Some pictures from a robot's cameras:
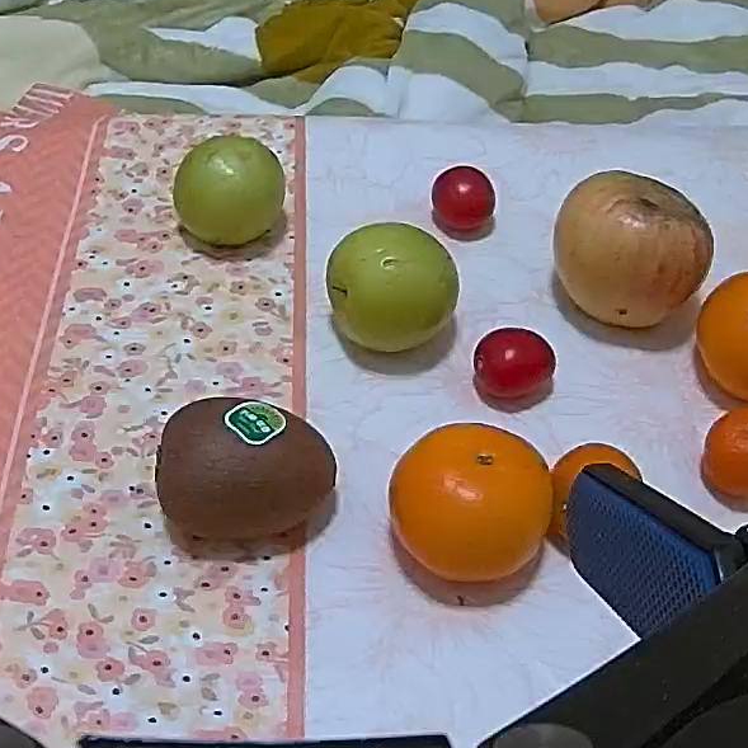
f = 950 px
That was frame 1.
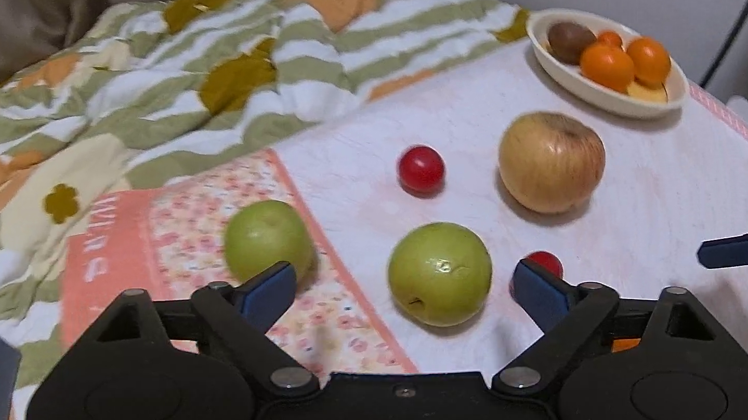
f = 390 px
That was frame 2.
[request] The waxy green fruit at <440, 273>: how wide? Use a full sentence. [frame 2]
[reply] To fit around the waxy green fruit at <440, 273>, the fingers should spread 5.2 cm.
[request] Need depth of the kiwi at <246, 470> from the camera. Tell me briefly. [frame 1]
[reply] The depth at the kiwi at <246, 470> is 31.4 cm.
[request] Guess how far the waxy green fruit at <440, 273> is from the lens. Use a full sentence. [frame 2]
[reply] Relative to the camera, the waxy green fruit at <440, 273> sits at a depth of 17.7 cm.
